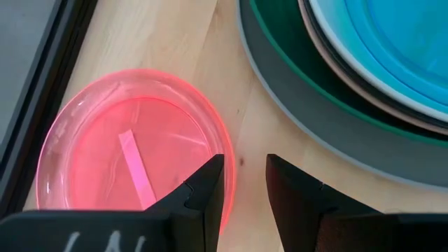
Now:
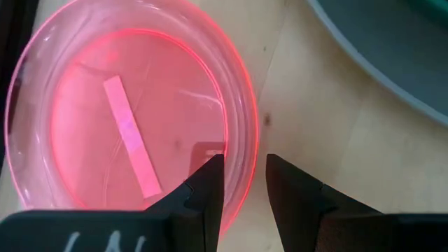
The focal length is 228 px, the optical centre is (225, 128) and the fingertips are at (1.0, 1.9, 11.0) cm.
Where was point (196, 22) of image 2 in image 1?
[189, 94]
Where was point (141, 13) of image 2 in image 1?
[152, 86]
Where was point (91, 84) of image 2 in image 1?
[108, 136]
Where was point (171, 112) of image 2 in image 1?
[171, 155]
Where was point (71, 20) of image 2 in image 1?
[100, 91]
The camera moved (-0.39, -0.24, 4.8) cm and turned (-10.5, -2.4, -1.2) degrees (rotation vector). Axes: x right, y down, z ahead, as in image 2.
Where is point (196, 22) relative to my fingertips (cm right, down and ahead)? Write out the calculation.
Same point in image 1: (189, 94)
Lens distortion: small
Corrected for the turn = (189, 94) rotated by (10.5, 2.4, 1.2) degrees = (199, 49)
Disparity in y = 49 - 22 = 27 px
Pixels from centre = 49 - 128 = -79 px
Depth = (focal length * move down - pixels from centre * move ahead) / disparity = (228 * (-0.24) - (-79) * 4.8) / 27 = (-54.72 - (-379.2)) / 27 = 324.48 / 27 = 12.0 cm
Right of the camera = (x - centre x) * depth / focal length = (196 - 225) * 12.0 / 228 = -1.5 cm
Down from the camera = (y - centre y) * depth / focal length = (22 - 128) * 12.0 / 228 = -5.6 cm
From the fingertips = (right, down, depth) - fingertips = (-1.5, -5.6, 12.0) - (1.0, 1.9, 11.0) = (-2.5, -7.5, 1.0) cm
Between the fingers? no
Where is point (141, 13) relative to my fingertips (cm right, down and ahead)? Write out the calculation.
Same point in image 1: (152, 86)
Lens distortion: small
Corrected for the turn = (152, 86) rotated by (10.5, 2.4, 1.2) degrees = (160, 40)
Disparity in y = 40 - 13 = 27 px
Pixels from centre = 40 - 128 = -88 px
Depth = (focal length * move down - pixels from centre * move ahead) / disparity = (228 * (-0.24) - (-88) * 4.8) / 27 = (-54.72 - (-422.4)) / 27 = 367.68 / 27 = 13.6 cm
Right of the camera = (x - centre x) * depth / focal length = (141 - 225) * 13.6 / 228 = -5.0 cm
Down from the camera = (y - centre y) * depth / focal length = (13 - 128) * 13.6 / 228 = -6.9 cm
From the fingertips = (right, down, depth) - fingertips = (-5.0, -6.9, 13.6) - (1.0, 1.9, 11.0) = (-6.0, -8.8, 2.6) cm
Between the fingers? no
